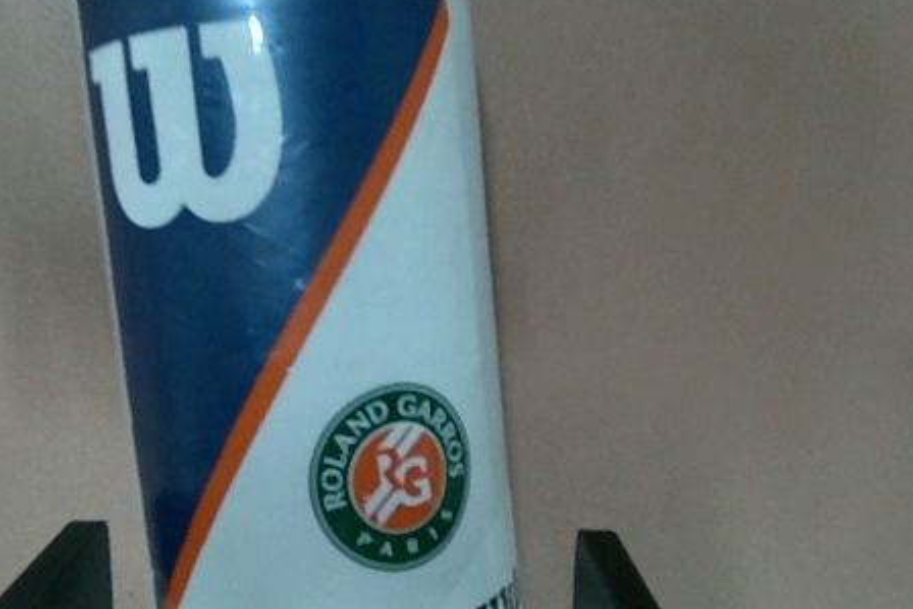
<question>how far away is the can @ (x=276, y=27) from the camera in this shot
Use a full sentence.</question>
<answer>Measured from the camera, the can is 11.8 cm away.</answer>
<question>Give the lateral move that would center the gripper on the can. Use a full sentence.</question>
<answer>The sideways correction needed to align the end effector with the can is 0.7 cm to the left.</answer>
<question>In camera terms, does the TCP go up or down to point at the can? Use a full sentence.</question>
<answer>Aiming the end effector at the can requires, in the camera image, a move up.</answer>
